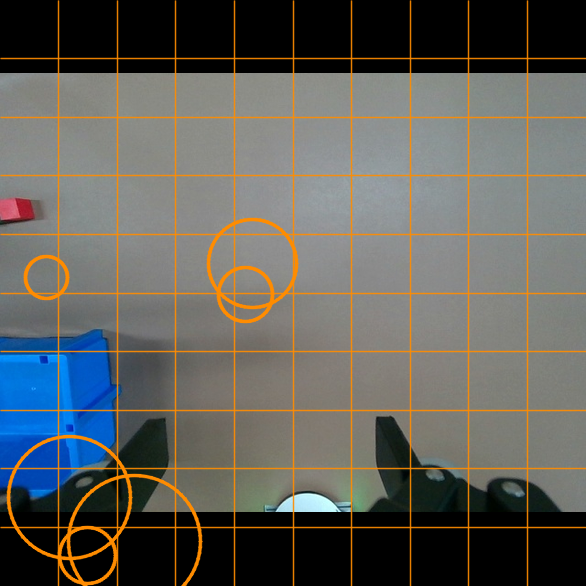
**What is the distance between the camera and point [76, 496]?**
roughly 3.8 inches

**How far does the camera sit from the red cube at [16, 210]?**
roughly 24.1 inches

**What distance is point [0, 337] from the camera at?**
roughly 27.6 inches

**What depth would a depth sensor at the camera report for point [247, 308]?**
roughly 26.8 inches

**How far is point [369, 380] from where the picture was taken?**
roughly 27.5 inches

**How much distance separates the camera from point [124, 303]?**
roughly 27.1 inches

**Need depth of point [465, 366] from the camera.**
roughly 27.0 inches

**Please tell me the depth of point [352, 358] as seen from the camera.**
roughly 27.2 inches

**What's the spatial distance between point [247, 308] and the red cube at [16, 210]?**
roughly 17.2 inches

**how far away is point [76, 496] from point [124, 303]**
roughly 25.7 inches

